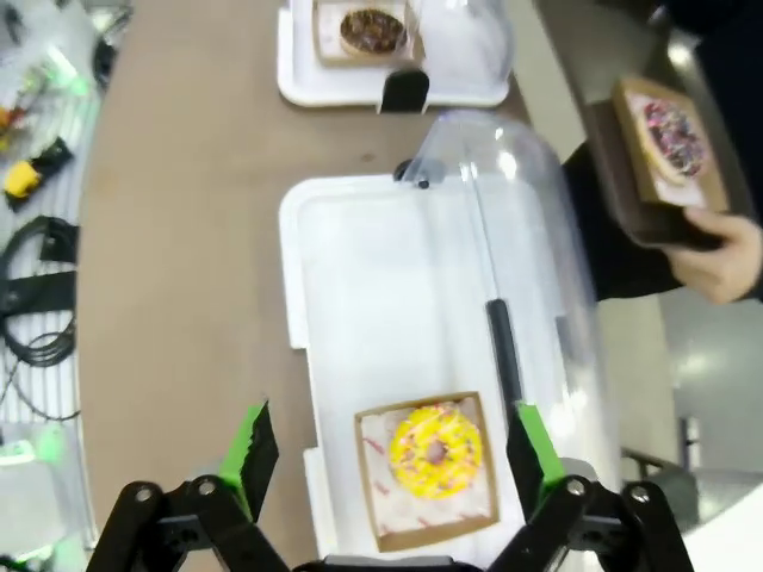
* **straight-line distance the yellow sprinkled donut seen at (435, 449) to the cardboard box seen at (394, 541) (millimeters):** 105
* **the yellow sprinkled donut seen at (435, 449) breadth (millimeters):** 90
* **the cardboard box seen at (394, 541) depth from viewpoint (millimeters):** 385
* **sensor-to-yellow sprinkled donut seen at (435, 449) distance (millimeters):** 405
